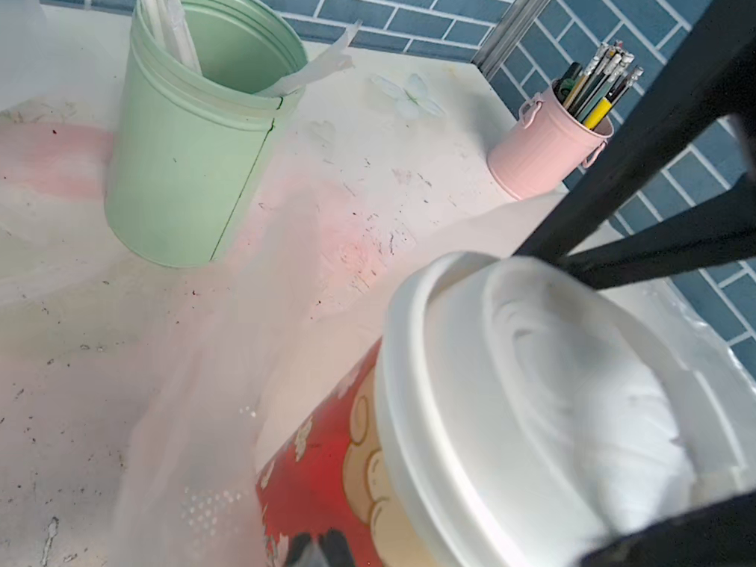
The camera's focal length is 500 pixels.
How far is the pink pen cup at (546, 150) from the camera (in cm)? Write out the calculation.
True size ~ 11.6 cm
Edge pixels: (514, 197), (570, 116)
Size in the image = sqrt((570 - 514)**2 + (197 - 116)**2) = 98 px
Depth = focal length * true size / size in the image = 500 * 11.6 / 98 = 59.2 cm
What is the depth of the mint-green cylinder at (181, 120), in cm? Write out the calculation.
True size ~ 9.6 cm
Edge pixels: (120, 111), (275, 136)
Size in the image = sqrt((275 - 120)**2 + (136 - 111)**2) = 157 px
Depth = focal length * true size / size in the image = 500 * 9.6 / 157 = 30.6 cm
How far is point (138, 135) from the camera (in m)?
0.31
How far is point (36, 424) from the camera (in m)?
0.29
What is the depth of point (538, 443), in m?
0.10
